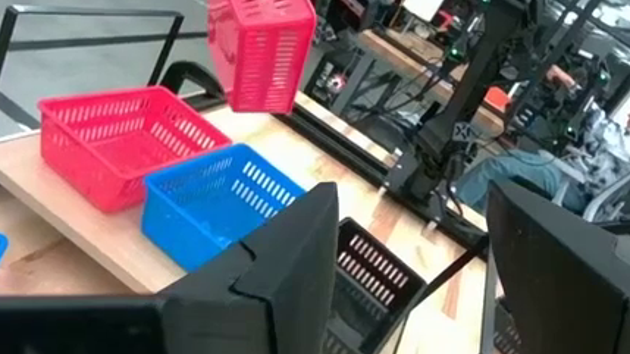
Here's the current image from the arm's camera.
the blue basket at pixel <221, 193> left/right of gripper	left
the black basket at pixel <378, 285> forward offset from the jaw tips along the gripper's pointing direction	32.9cm
forward reach from fingertips to the blue basket at pixel <221, 193>	36.2cm
wrist cam up-down from the gripper's centerline to the black basket at pixel <378, 285>	29.2cm down
